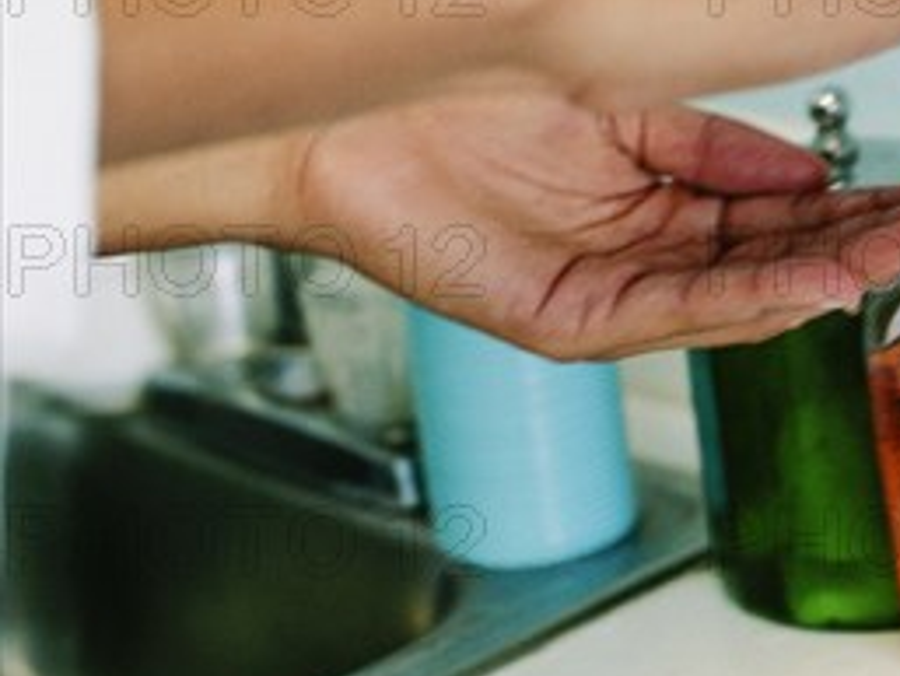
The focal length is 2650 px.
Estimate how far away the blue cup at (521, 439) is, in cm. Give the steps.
Edges: (482, 333), (482, 570)
Physical size ≈ 8.7 cm
Apparent size = 570 - 333 = 237 px
Depth = focal length × physical size / apparent size = 2650 × 8.7 / 237 = 97.3 cm
